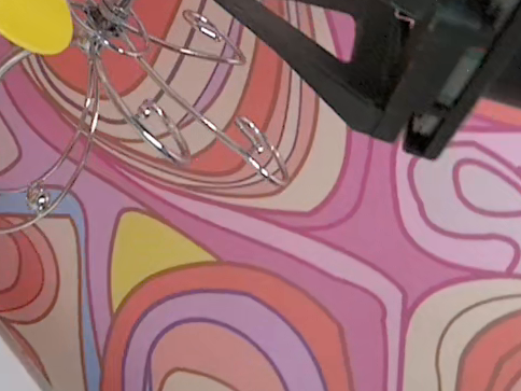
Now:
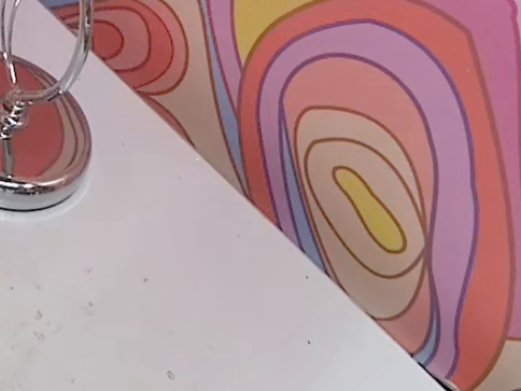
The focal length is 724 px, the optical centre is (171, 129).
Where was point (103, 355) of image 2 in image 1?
out of view
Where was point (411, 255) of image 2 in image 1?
out of view
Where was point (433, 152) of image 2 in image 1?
out of view
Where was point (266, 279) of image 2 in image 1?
out of view
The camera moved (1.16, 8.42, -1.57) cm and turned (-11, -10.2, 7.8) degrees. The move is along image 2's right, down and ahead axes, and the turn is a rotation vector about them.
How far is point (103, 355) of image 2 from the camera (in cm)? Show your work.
Match in image 1: out of view, so can't triangulate
Depth by eye ≈ 48.9 cm
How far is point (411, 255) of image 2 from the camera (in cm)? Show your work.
Match in image 1: out of view, so can't triangulate
Depth by eye ≈ 68.1 cm
